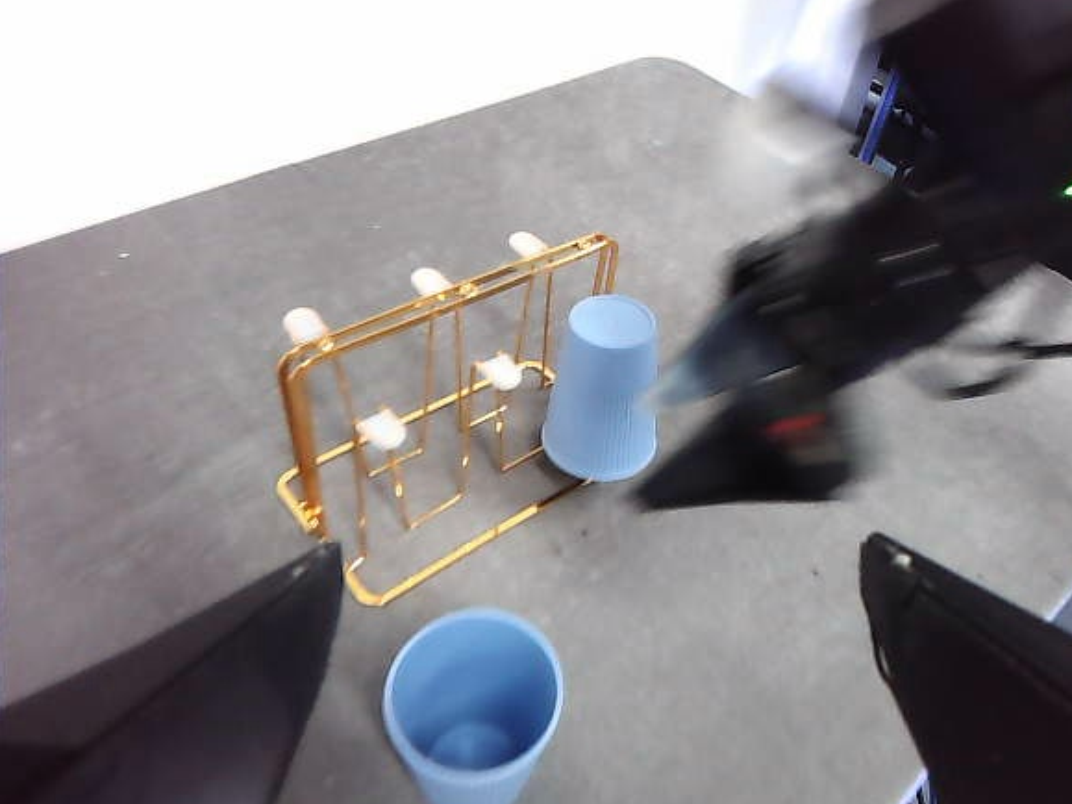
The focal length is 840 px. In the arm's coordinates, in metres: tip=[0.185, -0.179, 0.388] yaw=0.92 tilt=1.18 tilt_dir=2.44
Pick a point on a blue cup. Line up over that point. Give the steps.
Blue cup: pixel (598, 427)
Where the gripper would land: below the picture
Offset right in the picture ~ 0.030 m
Offset up in the picture ~ 0.308 m
Picture right, in the arm's axes = (cos(yaw), sin(yaw)) = (cos(0.92), sin(0.92)) = (0.606, 0.796)
Picture up, in the arm's axes = (-sin(yaw), cos(yaw)) = (-0.796, 0.606)
Move = offset right * picture right + offset up * picture up = 0.030 * (0.606, 0.796) + 0.308 * (-0.796, 0.606) = (-0.227, 0.211) m
Target = tip + move = (0.185, -0.179) + (-0.227, 0.211) = (-0.042, 0.032) m
Distance to move = sqrt((-0.227)**2 + 0.211**2) = 0.310 m
Lined up already (within 0.02 m)? 0.310 >= 0.02, so no
